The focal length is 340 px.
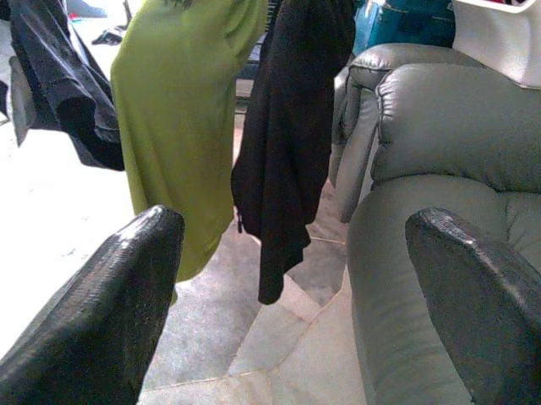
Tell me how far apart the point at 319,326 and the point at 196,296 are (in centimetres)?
33.3

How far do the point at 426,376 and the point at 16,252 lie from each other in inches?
42.98

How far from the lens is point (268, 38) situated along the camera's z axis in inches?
17.85

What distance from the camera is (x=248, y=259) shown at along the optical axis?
1.034 meters

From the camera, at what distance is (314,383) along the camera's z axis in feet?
2.521

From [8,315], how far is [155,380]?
41.3cm

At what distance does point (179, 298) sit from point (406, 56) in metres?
0.809

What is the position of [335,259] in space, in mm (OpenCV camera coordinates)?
(193, 186, 1033)

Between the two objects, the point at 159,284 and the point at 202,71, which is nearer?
the point at 159,284

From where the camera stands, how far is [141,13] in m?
0.395

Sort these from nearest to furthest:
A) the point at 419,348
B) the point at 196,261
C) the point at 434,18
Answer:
1. the point at 419,348
2. the point at 196,261
3. the point at 434,18

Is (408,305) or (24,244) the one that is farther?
(24,244)

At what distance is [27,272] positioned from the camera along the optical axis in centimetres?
93.3

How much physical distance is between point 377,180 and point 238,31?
36.7 cm

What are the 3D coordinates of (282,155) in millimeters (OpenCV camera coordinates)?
(16, -58, 471)

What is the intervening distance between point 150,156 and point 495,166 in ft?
1.921

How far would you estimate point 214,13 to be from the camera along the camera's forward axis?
42.1 centimetres

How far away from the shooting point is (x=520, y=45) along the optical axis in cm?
62.7

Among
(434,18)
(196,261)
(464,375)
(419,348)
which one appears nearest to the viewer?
(464,375)

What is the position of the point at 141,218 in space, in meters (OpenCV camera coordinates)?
(-0.032, 0.005, 0.084)

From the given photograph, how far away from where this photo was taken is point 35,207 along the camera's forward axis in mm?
1131

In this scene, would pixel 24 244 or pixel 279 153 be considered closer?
pixel 279 153

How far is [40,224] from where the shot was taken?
107.5cm
